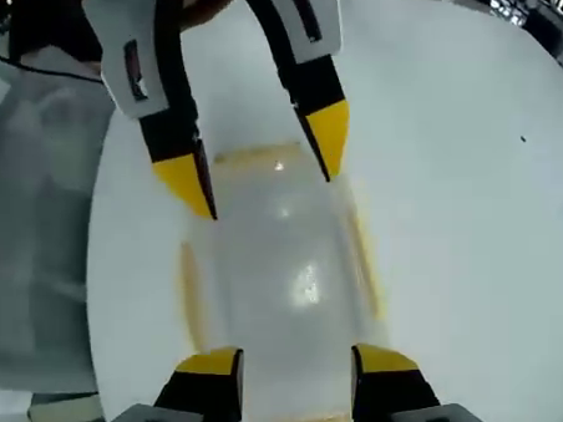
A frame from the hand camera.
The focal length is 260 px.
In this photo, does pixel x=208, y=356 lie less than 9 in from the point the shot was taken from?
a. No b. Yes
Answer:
b.
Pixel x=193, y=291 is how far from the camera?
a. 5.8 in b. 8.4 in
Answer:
b.
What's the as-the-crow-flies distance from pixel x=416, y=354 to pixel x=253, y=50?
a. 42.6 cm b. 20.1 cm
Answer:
a.
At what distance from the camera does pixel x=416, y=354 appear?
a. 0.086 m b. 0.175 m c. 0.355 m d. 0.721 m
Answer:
b.
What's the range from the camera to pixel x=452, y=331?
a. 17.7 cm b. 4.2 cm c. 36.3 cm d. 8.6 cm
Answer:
a.
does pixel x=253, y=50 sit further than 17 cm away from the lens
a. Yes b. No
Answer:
a.
